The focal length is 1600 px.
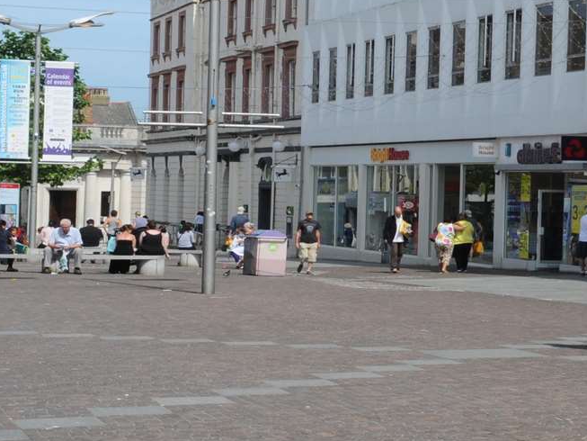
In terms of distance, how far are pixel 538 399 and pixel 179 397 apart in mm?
2802

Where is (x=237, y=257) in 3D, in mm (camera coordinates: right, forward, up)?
(-1307, 38568, -886)

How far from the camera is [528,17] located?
1633 inches

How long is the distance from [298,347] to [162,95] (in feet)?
212

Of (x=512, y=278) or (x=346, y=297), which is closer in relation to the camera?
(x=346, y=297)

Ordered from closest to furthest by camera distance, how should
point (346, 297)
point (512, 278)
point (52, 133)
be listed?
1. point (346, 297)
2. point (512, 278)
3. point (52, 133)

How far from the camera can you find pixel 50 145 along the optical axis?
140 feet

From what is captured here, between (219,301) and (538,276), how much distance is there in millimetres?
13540

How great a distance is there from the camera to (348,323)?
68.6ft

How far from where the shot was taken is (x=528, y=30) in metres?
41.4

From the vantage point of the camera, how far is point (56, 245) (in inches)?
1459

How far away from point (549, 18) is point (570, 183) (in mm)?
4354

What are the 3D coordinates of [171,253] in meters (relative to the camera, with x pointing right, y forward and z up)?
(-3.19, 42.82, -0.86)

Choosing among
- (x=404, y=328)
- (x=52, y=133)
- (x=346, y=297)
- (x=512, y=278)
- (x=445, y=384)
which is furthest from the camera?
(x=52, y=133)

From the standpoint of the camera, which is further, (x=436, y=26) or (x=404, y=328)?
(x=436, y=26)

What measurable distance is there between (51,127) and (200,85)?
30337mm

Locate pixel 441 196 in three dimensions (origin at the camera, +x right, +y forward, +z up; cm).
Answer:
(438, 4724, 70)

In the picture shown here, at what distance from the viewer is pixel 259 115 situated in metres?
58.9

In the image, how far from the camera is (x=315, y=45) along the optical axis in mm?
57027

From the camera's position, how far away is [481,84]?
44095mm

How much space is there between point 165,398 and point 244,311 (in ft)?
35.3

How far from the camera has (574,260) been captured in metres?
39.6

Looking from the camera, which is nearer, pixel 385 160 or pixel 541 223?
pixel 541 223
